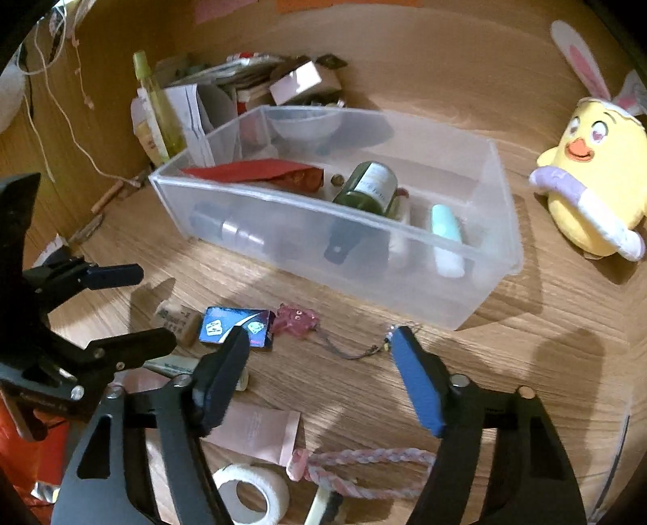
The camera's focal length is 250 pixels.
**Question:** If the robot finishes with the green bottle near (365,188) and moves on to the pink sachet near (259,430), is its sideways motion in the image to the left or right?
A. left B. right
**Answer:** A

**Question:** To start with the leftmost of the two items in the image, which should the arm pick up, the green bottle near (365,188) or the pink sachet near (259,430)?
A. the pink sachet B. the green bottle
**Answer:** A

